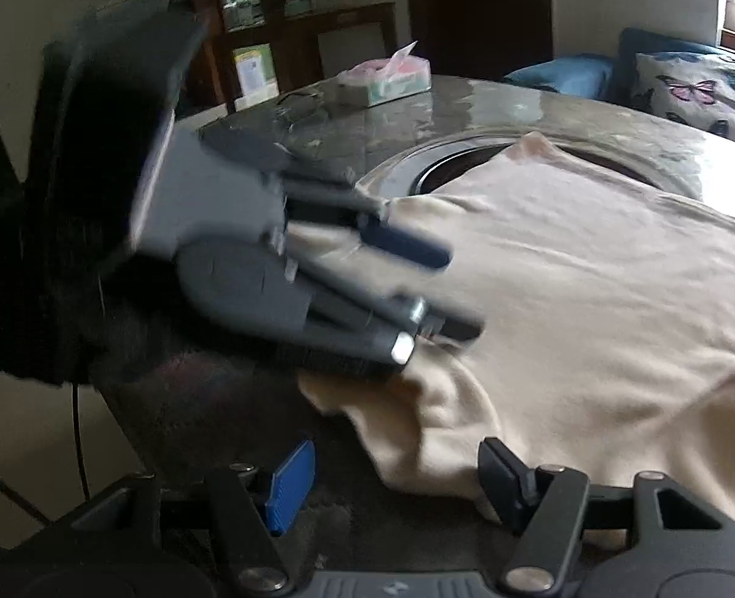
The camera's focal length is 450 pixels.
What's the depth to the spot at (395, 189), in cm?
About 40 centimeters.
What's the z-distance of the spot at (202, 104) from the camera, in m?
Maybe 4.38 meters.
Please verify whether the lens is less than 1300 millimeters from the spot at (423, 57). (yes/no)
No.
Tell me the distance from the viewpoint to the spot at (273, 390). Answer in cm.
Its depth is about 23 centimeters.
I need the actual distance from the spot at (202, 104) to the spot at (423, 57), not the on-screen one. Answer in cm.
~296 centimeters
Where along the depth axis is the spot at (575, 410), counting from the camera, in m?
Its depth is about 0.18 meters.
